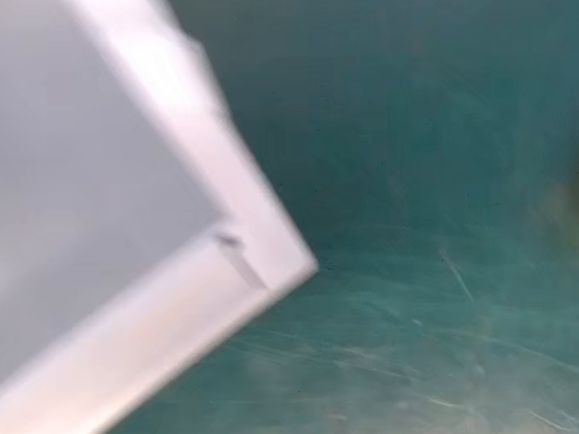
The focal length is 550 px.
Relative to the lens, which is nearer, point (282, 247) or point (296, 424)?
point (282, 247)

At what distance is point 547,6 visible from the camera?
7.01 inches

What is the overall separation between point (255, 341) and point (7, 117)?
3.88 inches

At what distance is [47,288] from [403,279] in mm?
110

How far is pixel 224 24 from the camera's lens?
0.18 meters

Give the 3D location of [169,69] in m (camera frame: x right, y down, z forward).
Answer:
(-0.021, -0.025, 0.109)

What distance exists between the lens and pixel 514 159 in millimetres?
176

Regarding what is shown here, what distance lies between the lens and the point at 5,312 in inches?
7.13

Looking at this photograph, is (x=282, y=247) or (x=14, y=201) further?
(x=14, y=201)

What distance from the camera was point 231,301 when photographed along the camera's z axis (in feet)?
0.46

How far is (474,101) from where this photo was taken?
7.01 inches

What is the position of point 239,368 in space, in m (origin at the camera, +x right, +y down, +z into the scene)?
(-0.014, 0.046, 0.179)

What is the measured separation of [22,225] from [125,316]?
0.219 feet

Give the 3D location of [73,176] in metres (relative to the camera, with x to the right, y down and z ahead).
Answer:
(-0.064, -0.011, 0.182)

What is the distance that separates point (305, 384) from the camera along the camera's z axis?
177 mm

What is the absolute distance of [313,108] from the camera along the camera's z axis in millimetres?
182

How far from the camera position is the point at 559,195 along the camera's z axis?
0.572 feet

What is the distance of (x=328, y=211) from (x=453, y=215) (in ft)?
0.14

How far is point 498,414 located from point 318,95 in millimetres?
115
